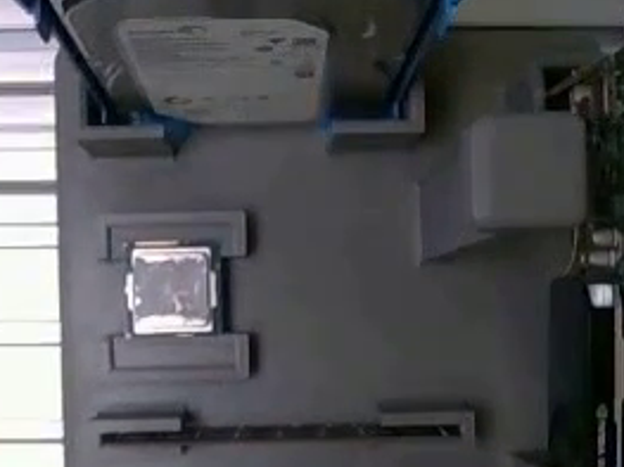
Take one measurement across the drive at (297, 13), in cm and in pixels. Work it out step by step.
True size ≈ 11.1 cm
Edges: (32, 13), (451, 13)
Apparent size = 451 - 32 = 419 px
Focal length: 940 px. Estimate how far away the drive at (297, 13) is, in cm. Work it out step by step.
Depth = focal length * true size / apparent size = 940 * 11.1 / 419 = 24.9 cm
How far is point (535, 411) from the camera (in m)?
0.369
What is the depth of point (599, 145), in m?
0.317
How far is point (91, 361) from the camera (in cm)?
36.6
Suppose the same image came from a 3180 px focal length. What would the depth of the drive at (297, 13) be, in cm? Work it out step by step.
Depth = focal length * true size / apparent size = 3180 * 11.1 / 419 = 84.2 cm
